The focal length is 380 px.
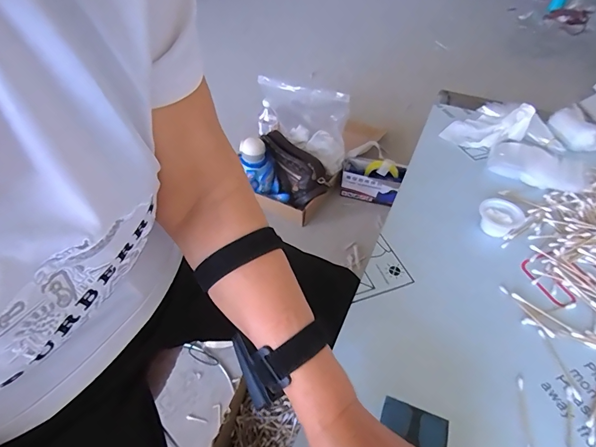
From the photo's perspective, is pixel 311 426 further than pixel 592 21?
No

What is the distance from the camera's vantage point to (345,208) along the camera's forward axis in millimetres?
1205

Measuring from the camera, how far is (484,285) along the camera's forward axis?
1.472 feet

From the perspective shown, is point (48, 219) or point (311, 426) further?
point (311, 426)

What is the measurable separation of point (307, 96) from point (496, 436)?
0.888m

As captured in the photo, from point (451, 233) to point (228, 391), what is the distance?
0.578 m

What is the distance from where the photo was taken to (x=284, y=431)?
0.667m

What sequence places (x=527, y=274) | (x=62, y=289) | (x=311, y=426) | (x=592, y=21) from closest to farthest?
(x=62, y=289)
(x=311, y=426)
(x=527, y=274)
(x=592, y=21)

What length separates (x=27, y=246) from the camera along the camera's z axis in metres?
0.175

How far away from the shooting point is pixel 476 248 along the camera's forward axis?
0.493m

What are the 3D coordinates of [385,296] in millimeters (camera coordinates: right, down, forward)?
(103, 86, 438)

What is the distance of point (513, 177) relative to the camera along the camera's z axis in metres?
0.572

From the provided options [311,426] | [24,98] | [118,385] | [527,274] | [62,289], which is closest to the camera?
[24,98]

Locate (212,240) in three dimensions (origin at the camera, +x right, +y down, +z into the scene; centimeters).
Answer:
(-6.8, 1.4, 29.8)

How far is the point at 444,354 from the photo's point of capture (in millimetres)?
389

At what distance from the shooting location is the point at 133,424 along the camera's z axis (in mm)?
332

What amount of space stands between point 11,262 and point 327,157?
1028 mm

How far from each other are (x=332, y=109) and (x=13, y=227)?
922 millimetres

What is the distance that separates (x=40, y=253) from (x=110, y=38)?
4.31 inches

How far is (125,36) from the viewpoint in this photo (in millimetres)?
188

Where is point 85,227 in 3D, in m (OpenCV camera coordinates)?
(-0.108, 0.002, 0.192)

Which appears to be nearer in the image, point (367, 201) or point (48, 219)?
point (48, 219)

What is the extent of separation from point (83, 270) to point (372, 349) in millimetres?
295
